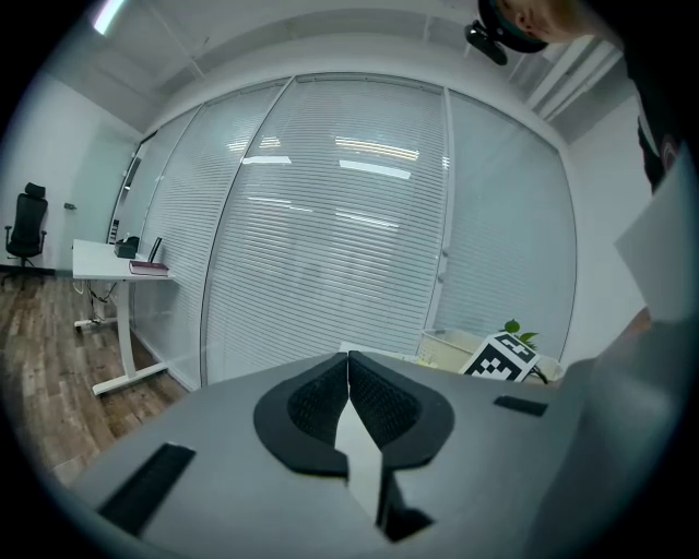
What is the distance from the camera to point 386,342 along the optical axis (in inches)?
25.17

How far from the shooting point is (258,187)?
712mm

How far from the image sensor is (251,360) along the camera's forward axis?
2.289 feet

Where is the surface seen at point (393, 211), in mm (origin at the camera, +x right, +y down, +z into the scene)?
(187, -276, 649)

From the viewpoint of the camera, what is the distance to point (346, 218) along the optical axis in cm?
66.7

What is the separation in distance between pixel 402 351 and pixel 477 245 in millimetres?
563

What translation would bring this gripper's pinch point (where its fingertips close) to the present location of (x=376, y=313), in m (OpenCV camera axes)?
(0.102, 0.095, 0.538)

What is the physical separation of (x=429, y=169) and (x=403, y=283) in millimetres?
543

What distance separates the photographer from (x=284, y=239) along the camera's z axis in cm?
69.3

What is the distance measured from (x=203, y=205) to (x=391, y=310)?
1176 mm

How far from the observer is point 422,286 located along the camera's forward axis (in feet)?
2.070

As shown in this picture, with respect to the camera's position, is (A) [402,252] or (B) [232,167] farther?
(B) [232,167]

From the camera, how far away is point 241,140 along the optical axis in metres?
0.730

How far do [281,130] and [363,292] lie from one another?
3.283 ft

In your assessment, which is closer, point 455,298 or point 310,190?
point 455,298

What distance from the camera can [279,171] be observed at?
703 millimetres

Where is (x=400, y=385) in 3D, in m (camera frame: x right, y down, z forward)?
(0.024, 0.050, 0.066)

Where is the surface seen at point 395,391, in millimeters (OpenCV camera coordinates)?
(22, 53, 65)

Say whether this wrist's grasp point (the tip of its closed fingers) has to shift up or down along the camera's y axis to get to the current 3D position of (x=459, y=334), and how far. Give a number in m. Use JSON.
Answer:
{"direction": "down", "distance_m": 0.151}

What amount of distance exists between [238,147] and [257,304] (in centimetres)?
93.8

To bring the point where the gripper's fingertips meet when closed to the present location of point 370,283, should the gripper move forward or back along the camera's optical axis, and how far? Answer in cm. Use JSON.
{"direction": "forward", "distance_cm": 54.3}

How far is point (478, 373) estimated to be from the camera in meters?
0.144

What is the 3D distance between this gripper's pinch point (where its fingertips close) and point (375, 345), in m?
0.589

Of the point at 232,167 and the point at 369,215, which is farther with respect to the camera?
the point at 232,167

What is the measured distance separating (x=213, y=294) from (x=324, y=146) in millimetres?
950
